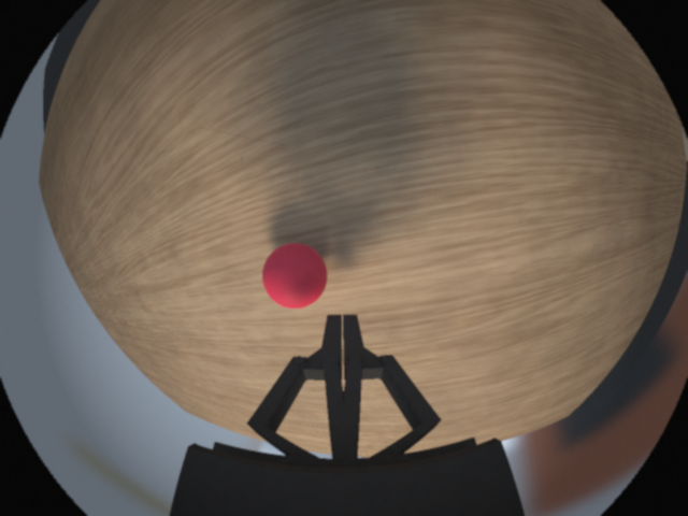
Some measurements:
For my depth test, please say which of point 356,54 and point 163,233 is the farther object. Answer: point 163,233
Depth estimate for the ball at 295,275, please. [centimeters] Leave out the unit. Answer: 11.5
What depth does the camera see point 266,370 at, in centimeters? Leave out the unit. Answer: 24.1
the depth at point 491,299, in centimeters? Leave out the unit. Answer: 14.4
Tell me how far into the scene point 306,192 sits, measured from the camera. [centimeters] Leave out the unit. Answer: 12.9
